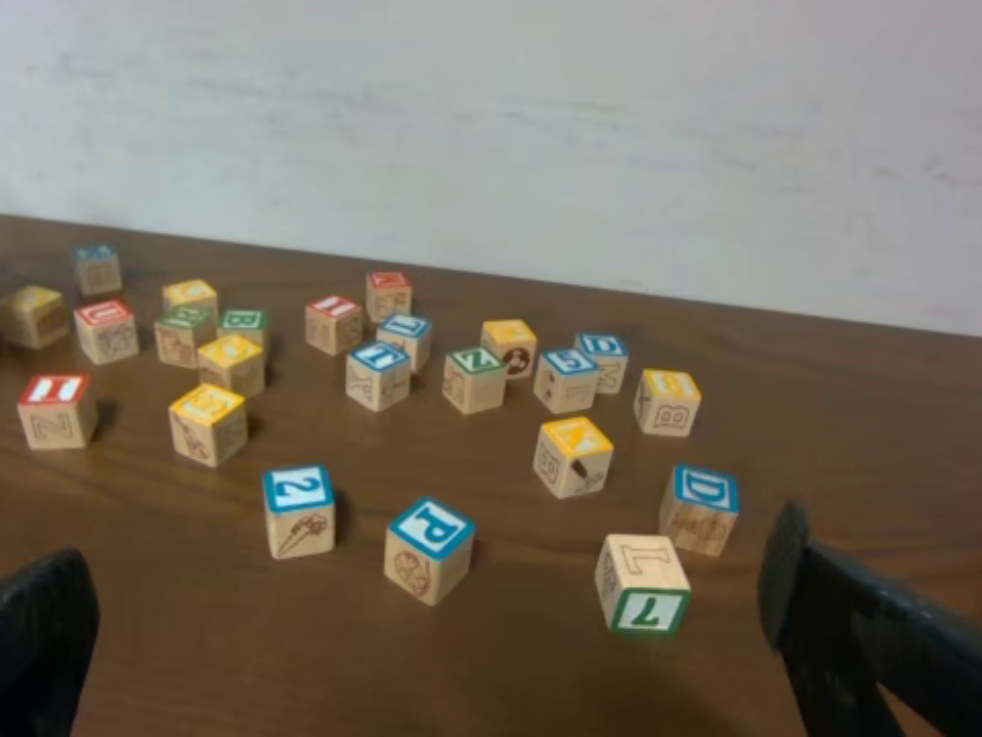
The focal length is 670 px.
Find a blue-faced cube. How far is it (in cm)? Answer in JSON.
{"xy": [700, 500], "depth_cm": 32.6}
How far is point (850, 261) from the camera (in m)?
0.57
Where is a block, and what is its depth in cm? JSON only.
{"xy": [432, 533], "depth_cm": 29.3}
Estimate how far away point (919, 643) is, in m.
0.07
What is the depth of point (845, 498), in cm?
38.3
